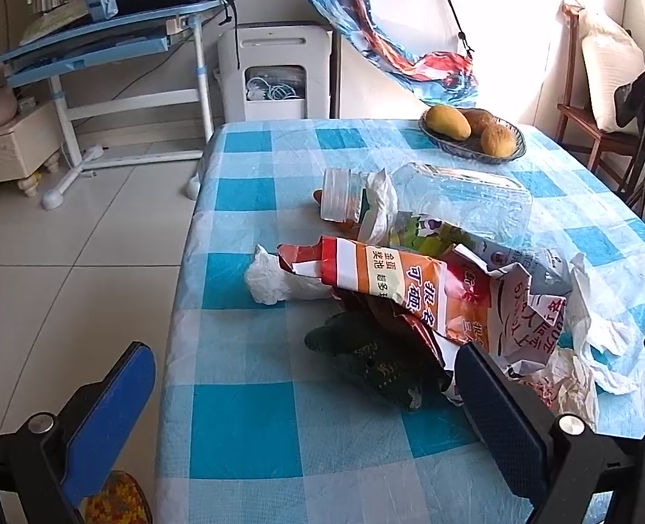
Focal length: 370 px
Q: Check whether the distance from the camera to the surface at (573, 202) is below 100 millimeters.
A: no
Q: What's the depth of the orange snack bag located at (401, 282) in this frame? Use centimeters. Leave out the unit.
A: 17.4
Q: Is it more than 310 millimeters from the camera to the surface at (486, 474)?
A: no
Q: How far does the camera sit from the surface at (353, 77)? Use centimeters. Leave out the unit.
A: 109.2
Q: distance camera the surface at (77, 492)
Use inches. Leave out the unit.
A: 2.2
